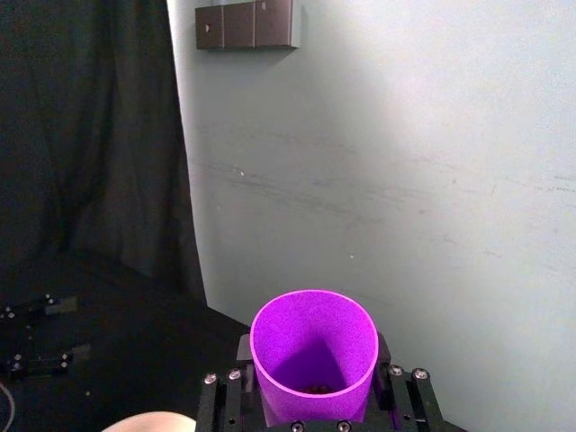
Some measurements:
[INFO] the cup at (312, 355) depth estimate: 16.5cm
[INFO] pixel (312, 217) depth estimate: 83.0cm
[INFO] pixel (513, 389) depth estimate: 68.9cm
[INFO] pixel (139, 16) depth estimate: 80.9cm
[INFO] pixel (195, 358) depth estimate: 54.4cm
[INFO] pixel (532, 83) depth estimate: 54.5cm
